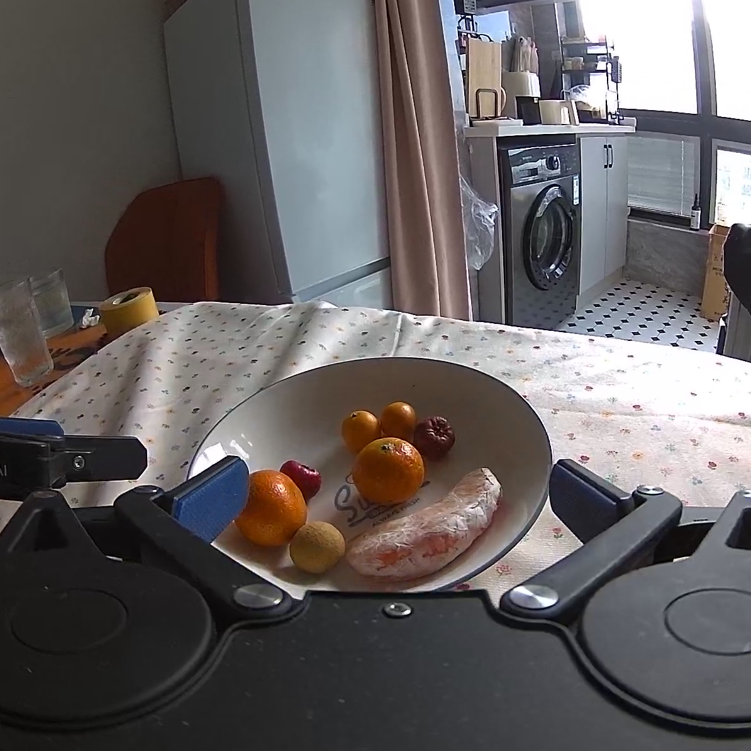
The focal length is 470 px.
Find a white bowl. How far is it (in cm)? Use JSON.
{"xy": [383, 371], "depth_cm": 34.2}
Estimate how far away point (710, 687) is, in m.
0.033
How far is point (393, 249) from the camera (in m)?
1.263
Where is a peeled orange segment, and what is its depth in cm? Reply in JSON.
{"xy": [428, 531], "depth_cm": 20.8}
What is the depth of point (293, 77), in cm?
92.2
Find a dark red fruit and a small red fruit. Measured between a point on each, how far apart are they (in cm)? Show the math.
Dark red fruit: at (435, 437), depth ≈ 28.0 cm
Small red fruit: at (300, 476), depth ≈ 25.9 cm
Gap across the image ≈ 8.1 cm
Depth gap = 28.0 - 25.9 = 2.1 cm
Distance = sqrt(gap across the image^2 + depth gap^2) = sqrt(8.1^2 + 2.1^2) = 8.4 cm
